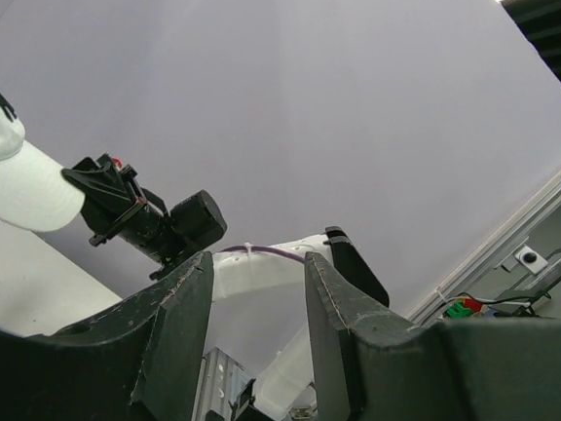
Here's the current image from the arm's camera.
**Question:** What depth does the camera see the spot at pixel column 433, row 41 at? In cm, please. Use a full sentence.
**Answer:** The spot at pixel column 433, row 41 is at a depth of 75.3 cm.

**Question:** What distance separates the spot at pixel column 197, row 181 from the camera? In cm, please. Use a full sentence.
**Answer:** The spot at pixel column 197, row 181 is at a depth of 78.4 cm.

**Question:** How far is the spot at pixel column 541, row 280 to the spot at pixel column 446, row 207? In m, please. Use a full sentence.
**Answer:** As the crow flies, the spot at pixel column 541, row 280 to the spot at pixel column 446, row 207 is 0.223 m.

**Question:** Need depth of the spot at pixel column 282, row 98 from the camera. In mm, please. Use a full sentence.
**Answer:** In camera coordinates, the spot at pixel column 282, row 98 has a depth of 757 mm.

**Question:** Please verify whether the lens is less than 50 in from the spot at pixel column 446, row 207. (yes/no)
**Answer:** yes

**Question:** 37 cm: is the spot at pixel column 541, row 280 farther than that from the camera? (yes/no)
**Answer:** yes

